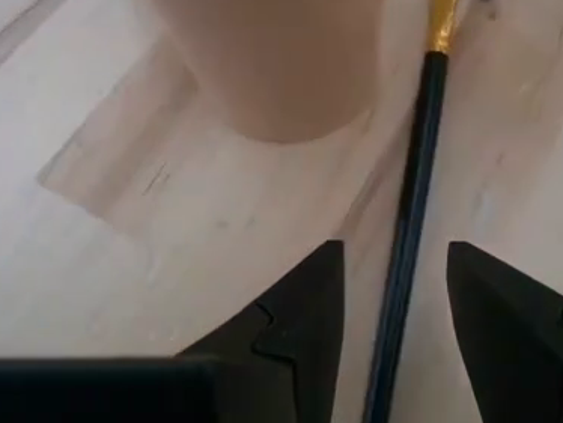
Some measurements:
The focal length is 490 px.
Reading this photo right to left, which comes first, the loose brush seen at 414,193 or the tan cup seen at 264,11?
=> the loose brush
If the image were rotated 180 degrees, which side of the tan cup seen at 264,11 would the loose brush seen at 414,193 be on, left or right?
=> left
